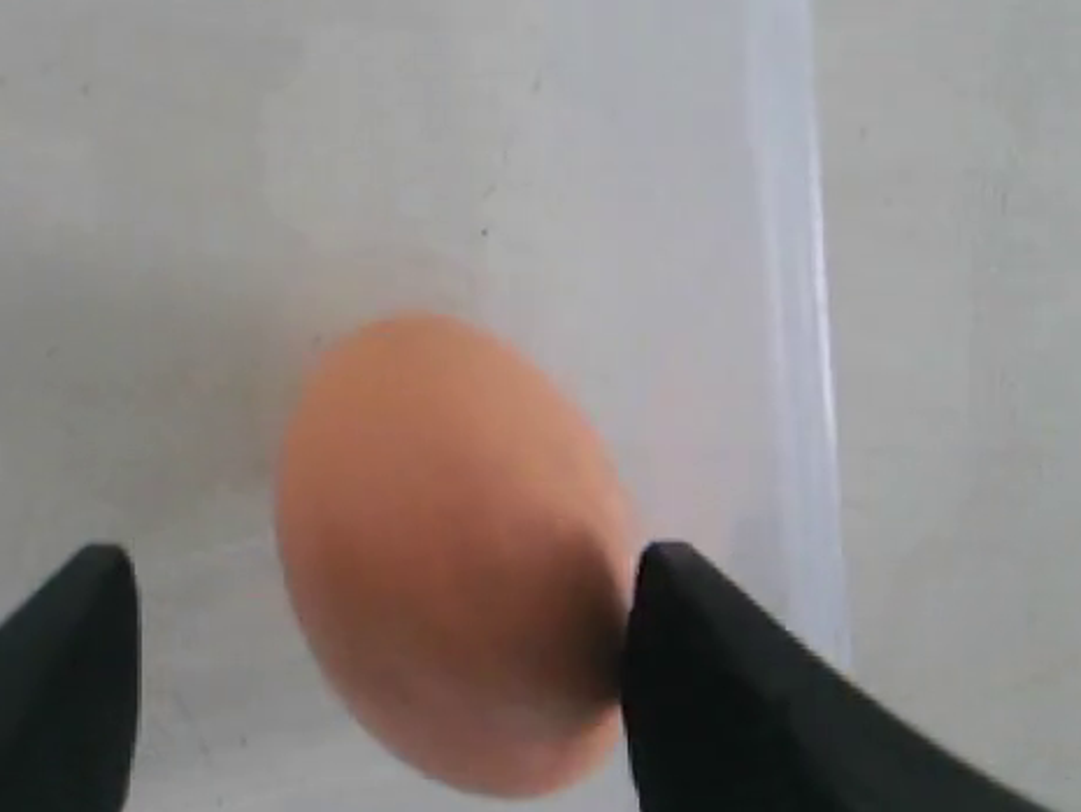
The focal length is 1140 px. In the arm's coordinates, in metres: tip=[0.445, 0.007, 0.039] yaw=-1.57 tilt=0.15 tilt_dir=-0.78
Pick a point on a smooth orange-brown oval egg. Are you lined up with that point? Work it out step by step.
Smooth orange-brown oval egg: pixel (454, 515)
Spot straight below the gripper: (387, 626)
Offset right in the picture ≈ 0.007 m
Offset up in the picture ≈ 0.012 m
Picture right, in the arm's axes = (cos(yaw), sin(yaw)) = (cos(-1.57), sin(-1.57)) = (0.001, -1.000)
Picture up, in the arm's axes = (-sin(yaw), cos(yaw)) = (1.000, 0.001)
Move = offset right · picture right + offset up · picture up = 0.007 · (0.001, -1.000) + 0.012 · (1.000, 0.001) = (0.012, -0.007) m
Target = tip + move = (0.445, 0.007) + (0.012, -0.007) = (0.457, 0.000) m
Length of the move = √(0.012² + (-0.007)²) = 0.014 m
Lined up (within 0.02 m)? 0.014 < 0.02, so yes
